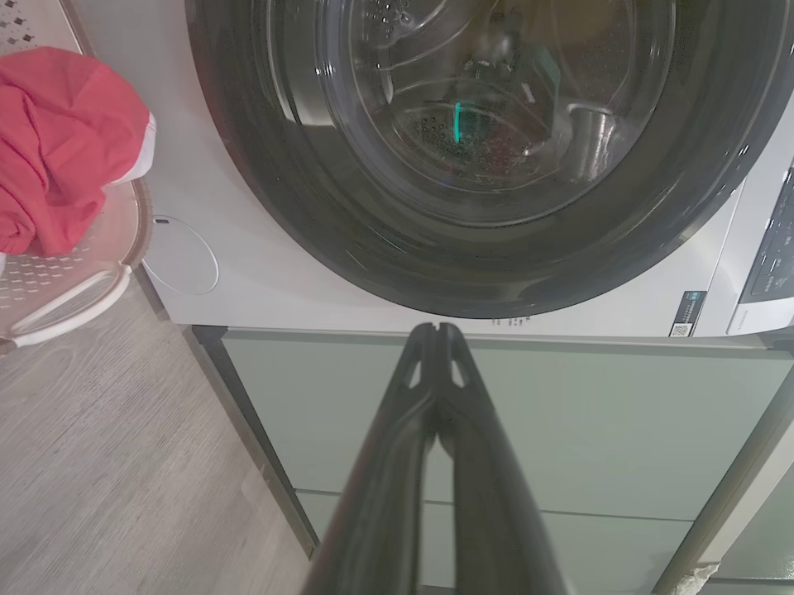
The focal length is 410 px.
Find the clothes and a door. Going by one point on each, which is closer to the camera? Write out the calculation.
Clothes: at (10, 149), depth ~ 30.6 cm
Door: at (497, 149), depth ~ 43.2 cm
Compare the depths: 30.6 < 43.2
Closer: clothes
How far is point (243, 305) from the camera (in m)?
0.562
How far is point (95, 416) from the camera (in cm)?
51.3
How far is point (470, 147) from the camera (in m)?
0.437
